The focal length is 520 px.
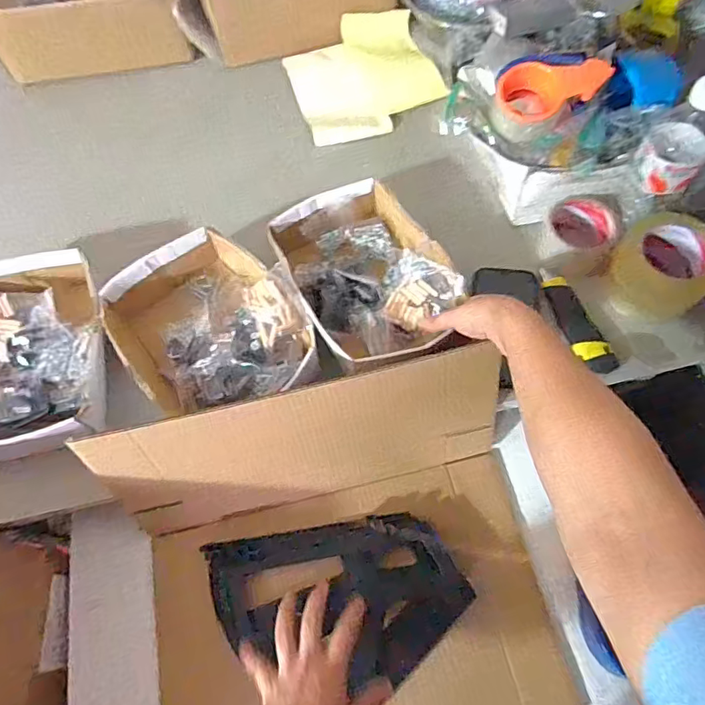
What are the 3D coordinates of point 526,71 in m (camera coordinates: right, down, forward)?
(0.222, -0.358, 0.645)

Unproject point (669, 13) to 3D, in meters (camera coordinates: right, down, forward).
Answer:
(0.507, -0.543, 0.802)

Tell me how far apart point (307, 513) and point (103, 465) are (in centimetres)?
24.0

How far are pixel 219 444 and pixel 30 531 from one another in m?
0.247

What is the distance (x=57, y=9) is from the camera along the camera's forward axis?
0.851 metres

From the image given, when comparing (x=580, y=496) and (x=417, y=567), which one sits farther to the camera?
(x=417, y=567)

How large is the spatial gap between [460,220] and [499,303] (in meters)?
0.307

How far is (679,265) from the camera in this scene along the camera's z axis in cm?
63.5

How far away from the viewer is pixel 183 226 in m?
0.800

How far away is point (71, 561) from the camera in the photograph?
2.131 ft

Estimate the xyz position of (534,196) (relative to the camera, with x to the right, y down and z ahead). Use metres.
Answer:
(0.238, -0.204, 0.663)

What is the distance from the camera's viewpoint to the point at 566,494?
361 mm

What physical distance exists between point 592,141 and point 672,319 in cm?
25.5

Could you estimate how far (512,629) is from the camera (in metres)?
0.584

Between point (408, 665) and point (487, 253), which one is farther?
point (487, 253)

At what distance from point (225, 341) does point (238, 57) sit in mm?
553

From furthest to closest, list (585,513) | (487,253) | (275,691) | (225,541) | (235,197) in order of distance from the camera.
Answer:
(235,197), (487,253), (225,541), (275,691), (585,513)

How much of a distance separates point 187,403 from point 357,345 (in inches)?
8.37

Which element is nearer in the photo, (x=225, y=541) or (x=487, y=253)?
(x=225, y=541)

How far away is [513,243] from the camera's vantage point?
712 mm

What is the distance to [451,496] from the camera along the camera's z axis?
642 millimetres

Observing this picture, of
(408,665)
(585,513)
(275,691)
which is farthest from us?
(408,665)

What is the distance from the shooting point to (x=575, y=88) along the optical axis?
2.074 feet
